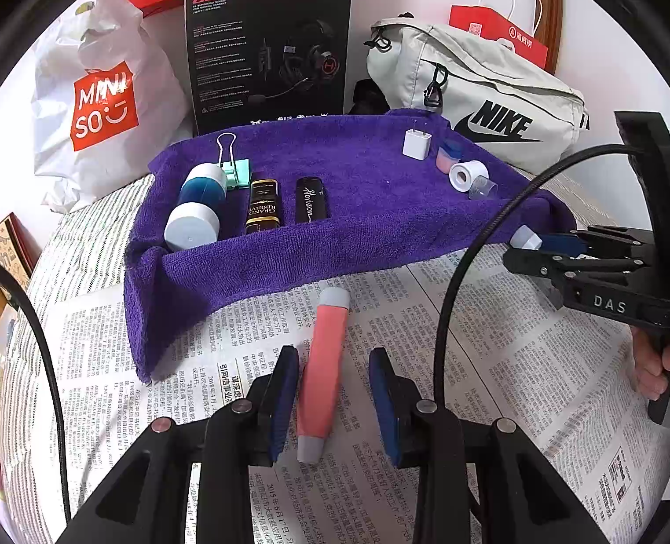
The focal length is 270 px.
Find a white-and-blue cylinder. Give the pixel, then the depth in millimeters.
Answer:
[196, 206], 145 millimeters

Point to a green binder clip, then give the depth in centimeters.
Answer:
(237,170), 21.6 centimeters

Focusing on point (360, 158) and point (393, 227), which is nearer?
point (393, 227)

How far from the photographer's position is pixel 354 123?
286 millimetres

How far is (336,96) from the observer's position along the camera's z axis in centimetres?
32.6

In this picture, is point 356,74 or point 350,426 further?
point 356,74

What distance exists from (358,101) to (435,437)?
1.603 feet

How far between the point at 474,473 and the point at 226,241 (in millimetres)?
159

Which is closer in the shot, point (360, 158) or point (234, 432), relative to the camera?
point (234, 432)

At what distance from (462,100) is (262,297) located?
34.6 cm

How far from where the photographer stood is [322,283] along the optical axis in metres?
0.156

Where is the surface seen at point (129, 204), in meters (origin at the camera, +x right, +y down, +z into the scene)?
(-0.221, -0.077, 0.222)

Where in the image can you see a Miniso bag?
(95,104)

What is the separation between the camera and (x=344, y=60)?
287 mm

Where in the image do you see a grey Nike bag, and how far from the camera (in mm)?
(479, 96), 266 mm

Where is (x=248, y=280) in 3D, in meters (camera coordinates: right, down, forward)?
(-0.046, 0.004, 0.138)

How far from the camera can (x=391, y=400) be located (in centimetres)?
7.7

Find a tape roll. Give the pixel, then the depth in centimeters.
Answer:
(464,176), 23.1 centimeters

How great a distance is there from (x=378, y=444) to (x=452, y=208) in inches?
5.40

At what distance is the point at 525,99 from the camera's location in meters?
0.254

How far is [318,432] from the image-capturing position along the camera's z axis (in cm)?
9.3

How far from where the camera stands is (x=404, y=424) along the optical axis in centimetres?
6.7

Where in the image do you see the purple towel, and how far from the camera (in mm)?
(372, 202), 208 mm
